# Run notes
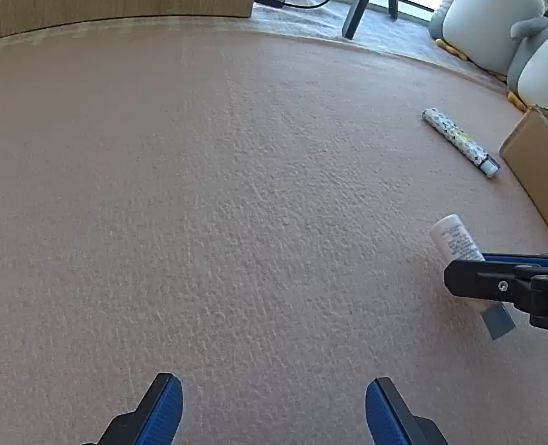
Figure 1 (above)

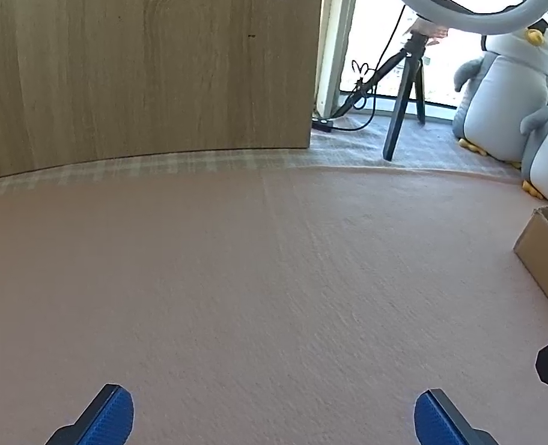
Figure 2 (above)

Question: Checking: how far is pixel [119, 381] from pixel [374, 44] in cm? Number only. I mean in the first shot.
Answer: 44

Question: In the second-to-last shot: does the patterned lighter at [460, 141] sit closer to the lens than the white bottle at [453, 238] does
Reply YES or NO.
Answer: NO.

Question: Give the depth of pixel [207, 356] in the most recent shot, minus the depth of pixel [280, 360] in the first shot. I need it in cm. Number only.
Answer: 11

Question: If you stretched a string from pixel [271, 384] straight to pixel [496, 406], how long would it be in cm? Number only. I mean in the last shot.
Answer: 19

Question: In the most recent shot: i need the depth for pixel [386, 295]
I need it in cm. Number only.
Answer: 32

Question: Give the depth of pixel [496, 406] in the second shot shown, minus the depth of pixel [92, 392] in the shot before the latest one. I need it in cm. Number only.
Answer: 11

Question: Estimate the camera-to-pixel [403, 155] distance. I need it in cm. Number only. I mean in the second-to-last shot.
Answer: 26

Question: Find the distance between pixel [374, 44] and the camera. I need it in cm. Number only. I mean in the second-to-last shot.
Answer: 41

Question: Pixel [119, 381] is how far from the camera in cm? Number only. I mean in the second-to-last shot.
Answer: 13

